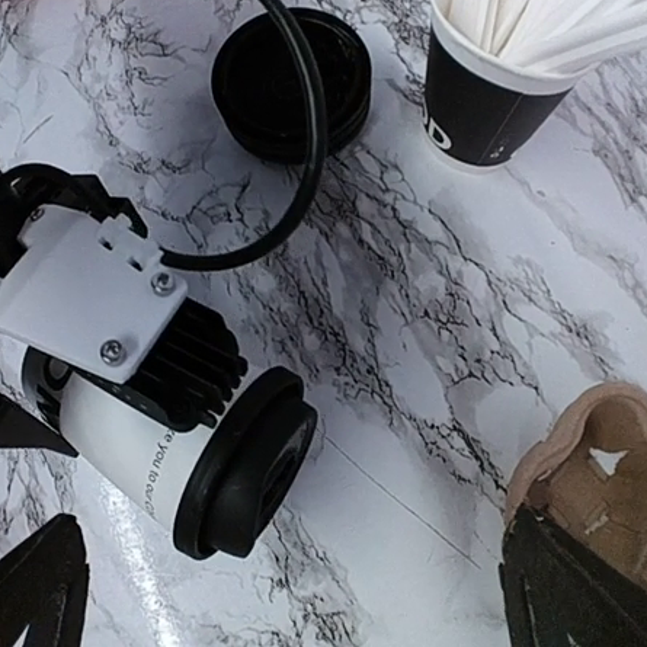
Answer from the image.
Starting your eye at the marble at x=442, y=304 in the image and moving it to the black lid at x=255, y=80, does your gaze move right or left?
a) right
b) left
b)
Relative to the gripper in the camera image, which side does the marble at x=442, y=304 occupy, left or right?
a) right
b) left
a)
